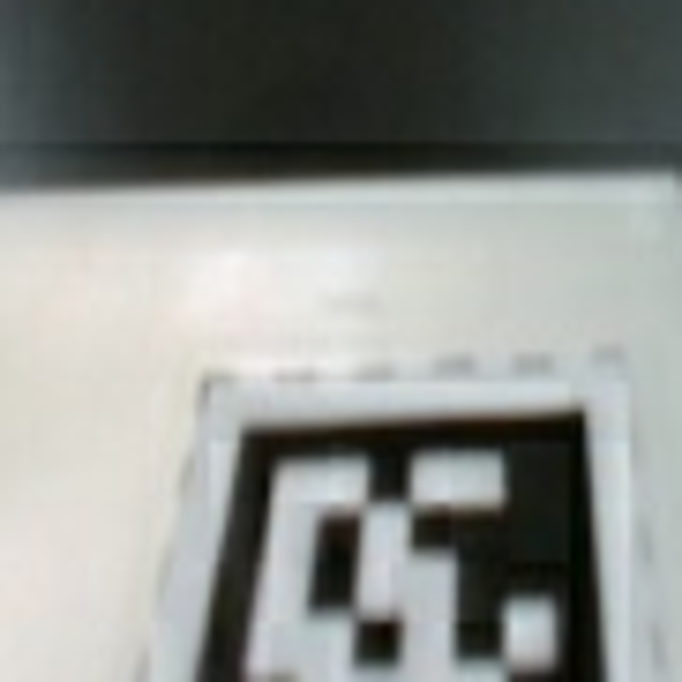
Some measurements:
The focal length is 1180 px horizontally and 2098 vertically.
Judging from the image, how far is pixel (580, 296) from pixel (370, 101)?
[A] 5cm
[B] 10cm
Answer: [A] 5cm
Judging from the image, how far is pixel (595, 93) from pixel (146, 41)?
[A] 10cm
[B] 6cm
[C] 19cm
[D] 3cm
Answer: [B] 6cm
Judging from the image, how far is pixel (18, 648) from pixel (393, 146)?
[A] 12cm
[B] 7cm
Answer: [B] 7cm
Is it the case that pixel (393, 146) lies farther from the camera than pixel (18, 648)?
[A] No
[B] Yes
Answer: [B] Yes
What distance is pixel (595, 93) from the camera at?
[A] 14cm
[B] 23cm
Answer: [A] 14cm
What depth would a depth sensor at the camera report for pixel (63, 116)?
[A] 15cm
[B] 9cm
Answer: [A] 15cm
